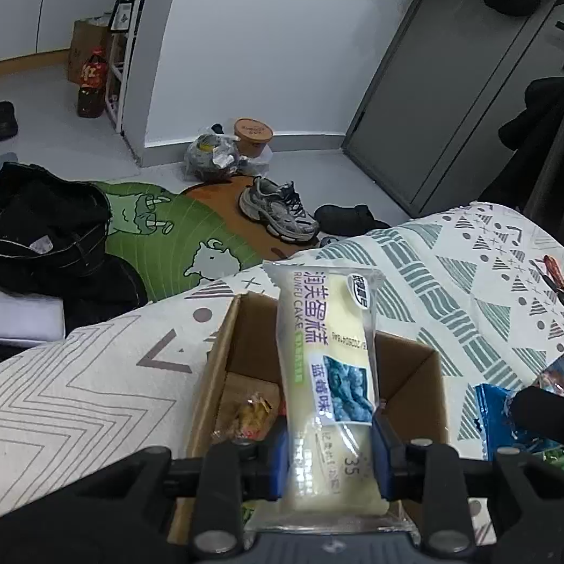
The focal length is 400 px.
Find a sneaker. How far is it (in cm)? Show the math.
Location: (264, 202)
Opposite edges: (267, 230), (295, 191)
Span in pixels = √((295 − 267)² + (230 − 191)²) = 48 px
True span ≈ 13.8 cm
Distance from the camera = focal length × true span ÷ span in pixels = 400 × 13.8 ÷ 48 = 115.0 cm
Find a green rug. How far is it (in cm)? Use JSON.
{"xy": [178, 243], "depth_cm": 99.8}
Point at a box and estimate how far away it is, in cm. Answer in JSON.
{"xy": [244, 350], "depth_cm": 30.7}
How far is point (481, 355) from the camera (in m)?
0.459
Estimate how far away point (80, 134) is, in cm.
113.2
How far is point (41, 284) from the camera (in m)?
0.622
